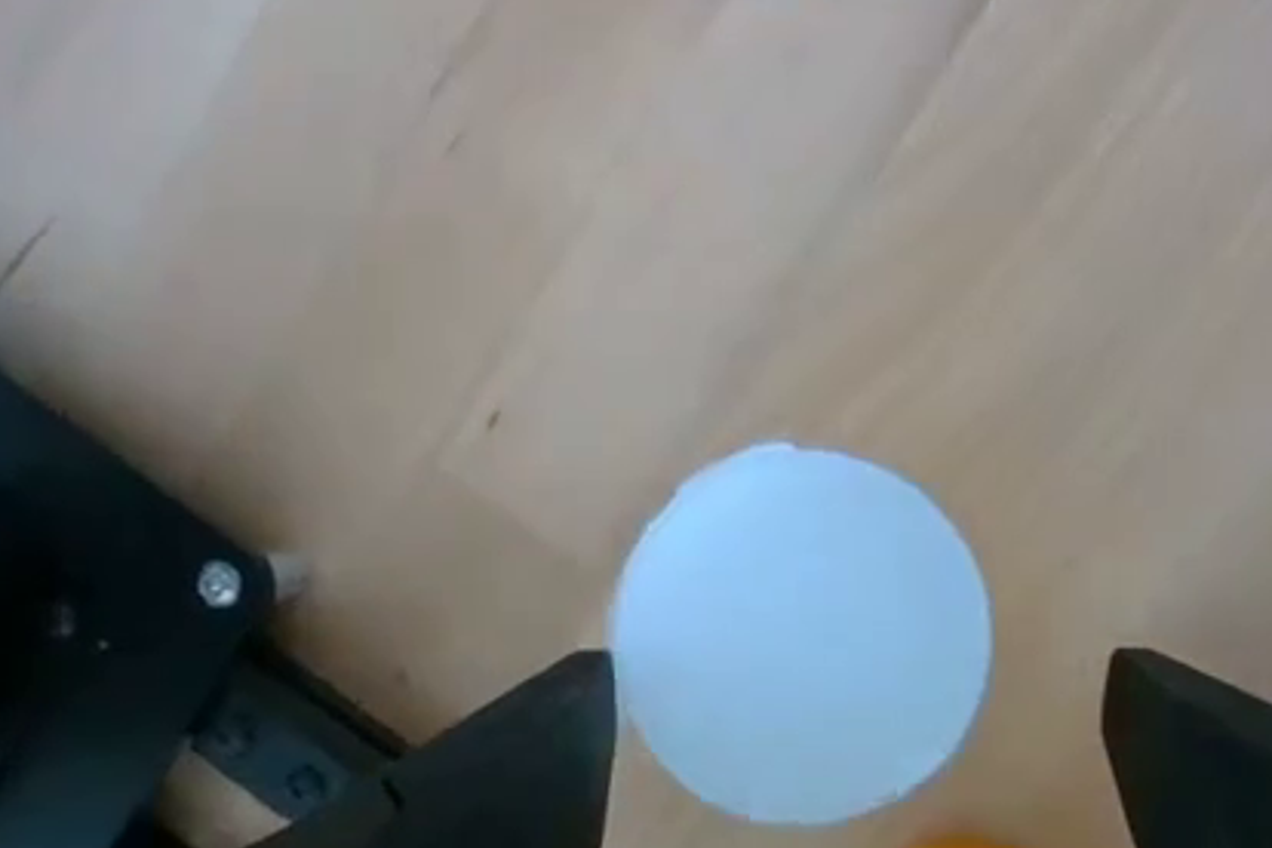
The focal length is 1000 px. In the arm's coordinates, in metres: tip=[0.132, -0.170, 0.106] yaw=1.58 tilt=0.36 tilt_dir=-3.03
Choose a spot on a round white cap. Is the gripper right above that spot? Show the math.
Round white cap: at (800, 600)
Spot straight below the gripper: (847, 690)
Offset right in the picture ≈ -0.006 m
Offset up in the picture ≈ 0.011 m
Picture right, in the arm's axes = (cos(yaw), sin(yaw)) = (cos(1.58), sin(1.58)) = (-0.009, 1.000)
Picture up, in the arm's axes = (-sin(yaw), cos(yaw)) = (-1.000, -0.009)
Move = offset right × picture right + offset up × picture up = -0.006 × (-0.009, 1.000) + 0.011 × (-1.000, -0.009) = (-0.011, -0.006) m
New position = tip + move = (0.132, -0.170) + (-0.011, -0.006) = (0.121, -0.176) m
Length of the move = √((-0.011)² + (-0.006)²) = 0.013 m
Lined up (within 0.02 m)? 0.013 < 0.02, so yes
